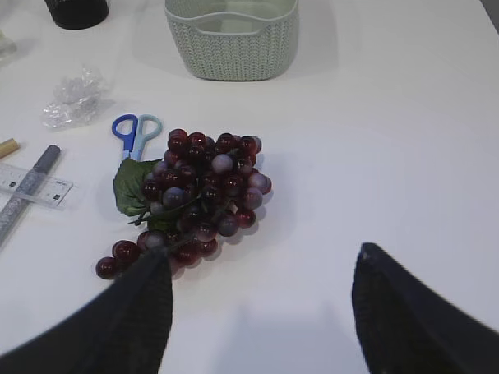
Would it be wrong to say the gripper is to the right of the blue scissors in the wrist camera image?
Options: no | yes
no
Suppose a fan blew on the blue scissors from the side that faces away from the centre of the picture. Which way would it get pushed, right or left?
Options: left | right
right
